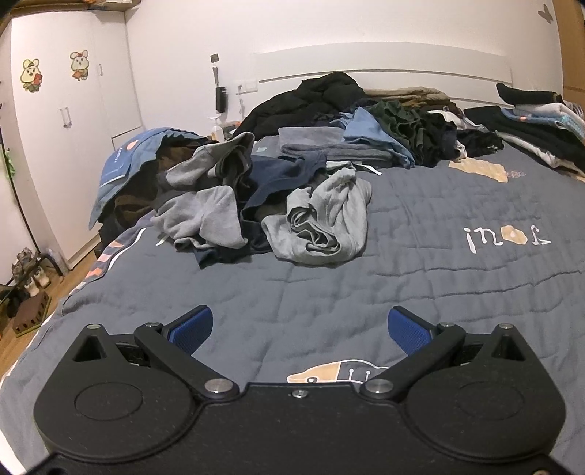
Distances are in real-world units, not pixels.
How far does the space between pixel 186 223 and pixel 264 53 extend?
63.44 inches

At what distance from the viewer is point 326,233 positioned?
397 mm

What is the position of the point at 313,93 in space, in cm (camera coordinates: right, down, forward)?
(7.5, -77.9, 131.1)

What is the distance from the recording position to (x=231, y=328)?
299 millimetres

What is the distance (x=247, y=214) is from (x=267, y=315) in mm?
182

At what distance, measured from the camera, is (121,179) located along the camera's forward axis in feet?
2.67

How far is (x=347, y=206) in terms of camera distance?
1.498 ft

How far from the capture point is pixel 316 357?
254mm

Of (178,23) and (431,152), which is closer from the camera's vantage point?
(431,152)

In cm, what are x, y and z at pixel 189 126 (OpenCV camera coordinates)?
(-87.2, -89.4, 191.5)

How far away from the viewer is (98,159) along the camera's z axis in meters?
1.52

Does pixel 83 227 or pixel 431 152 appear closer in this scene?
pixel 431 152

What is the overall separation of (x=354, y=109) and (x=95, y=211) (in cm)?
111.8

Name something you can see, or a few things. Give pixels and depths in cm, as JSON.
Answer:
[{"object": "crumpled grey garment", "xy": [322, 223], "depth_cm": 43.4}]

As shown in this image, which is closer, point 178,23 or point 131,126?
point 178,23

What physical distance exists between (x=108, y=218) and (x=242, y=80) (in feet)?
4.45

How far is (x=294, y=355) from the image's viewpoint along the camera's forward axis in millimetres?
261

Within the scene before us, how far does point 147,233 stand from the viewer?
54.4cm
